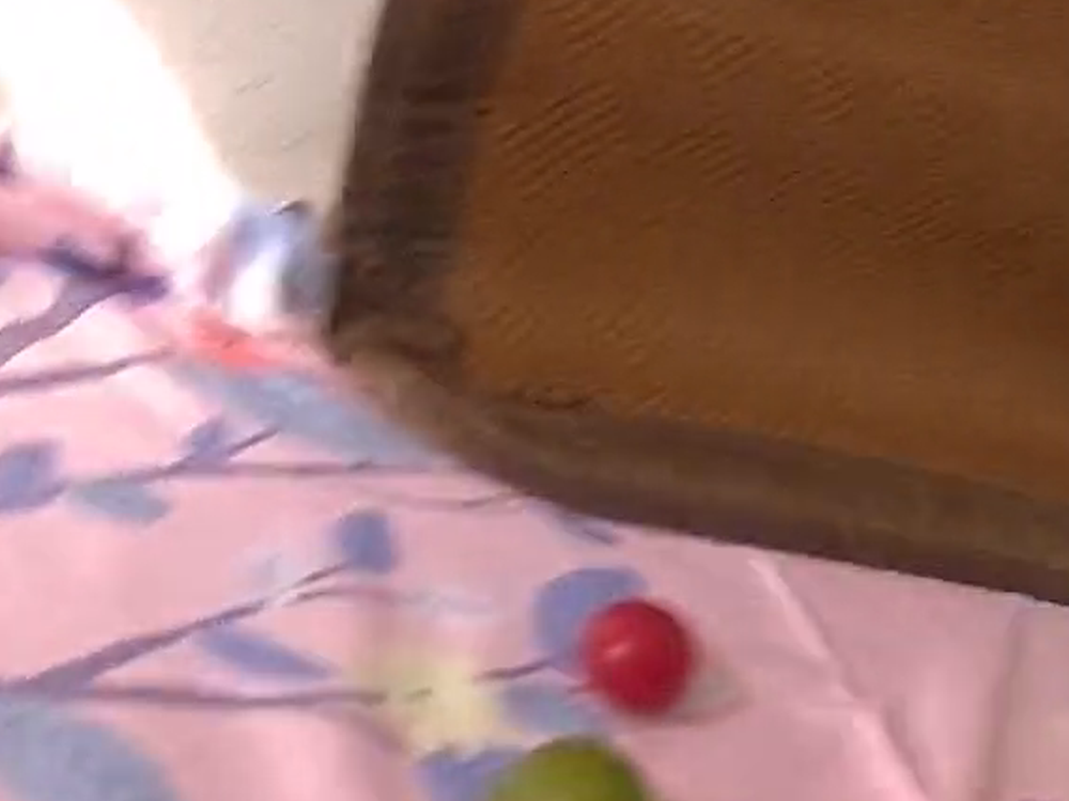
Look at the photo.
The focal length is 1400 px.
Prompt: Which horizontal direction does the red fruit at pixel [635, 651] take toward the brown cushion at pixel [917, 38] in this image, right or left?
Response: right

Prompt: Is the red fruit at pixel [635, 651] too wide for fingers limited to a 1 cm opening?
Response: yes

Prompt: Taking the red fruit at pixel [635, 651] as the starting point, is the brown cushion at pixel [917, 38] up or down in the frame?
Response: up

